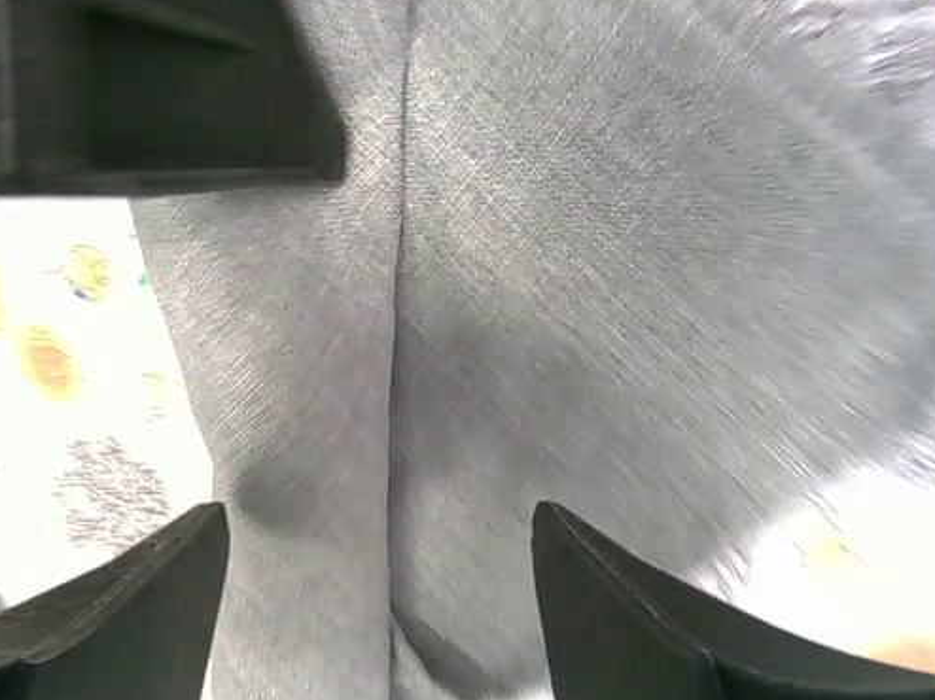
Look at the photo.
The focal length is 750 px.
- Is the soft grey cloth napkin at pixel x=638, y=273 still farther away than 3 inches along the line the tool tip is pointing?
- No
- How much lateral travel brings the tool tip in line with the soft grey cloth napkin at pixel x=638, y=273? Give it in inches.
- Right: 2 inches
